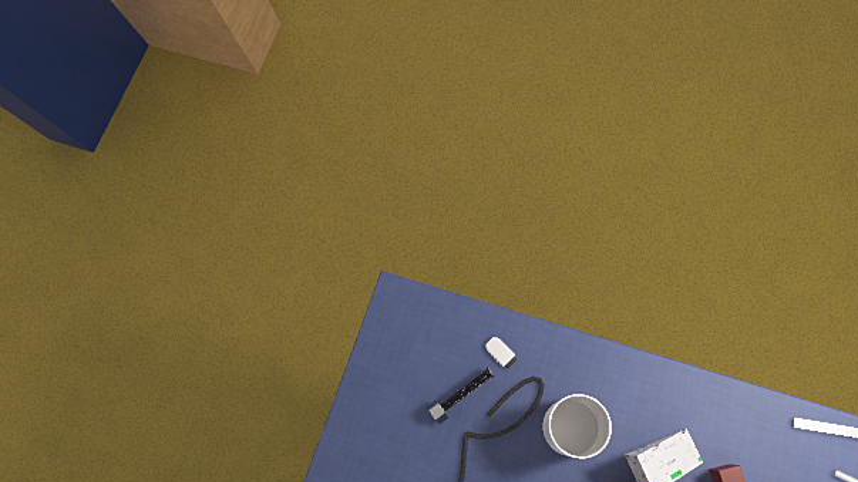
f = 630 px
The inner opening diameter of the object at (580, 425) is 6.8 centimetres.
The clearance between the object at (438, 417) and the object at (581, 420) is 8.0 centimetres.
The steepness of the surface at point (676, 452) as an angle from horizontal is 40°.
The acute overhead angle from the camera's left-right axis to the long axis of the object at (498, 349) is 47°.
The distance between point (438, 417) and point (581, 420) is 18.2 centimetres.
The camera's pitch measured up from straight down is 19°.
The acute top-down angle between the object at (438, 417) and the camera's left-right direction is 35°.
